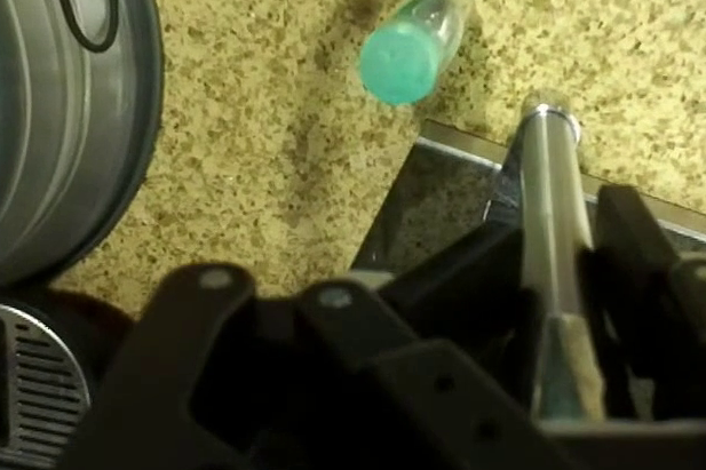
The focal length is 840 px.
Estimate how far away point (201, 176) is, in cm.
38.9
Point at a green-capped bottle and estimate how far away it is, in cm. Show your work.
Location: (399, 62)
Edges: (379, 26), (448, 67)
Span in pixels = √((448 - 379)² + (67 - 26)²) = 80 px
True span ≈ 2.4 cm
Distance from the camera = focal length × true span / span in pixels = 840 × 2.4 / 80 = 25.2 cm
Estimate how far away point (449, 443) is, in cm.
8.6
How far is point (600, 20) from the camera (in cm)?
34.2
